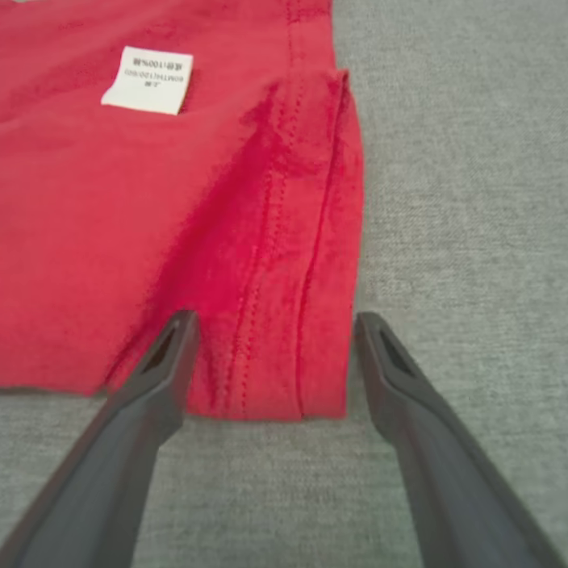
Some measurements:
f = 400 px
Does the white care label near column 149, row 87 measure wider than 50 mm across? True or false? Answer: false
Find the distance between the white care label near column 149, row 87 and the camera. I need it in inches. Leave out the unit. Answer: 5.7
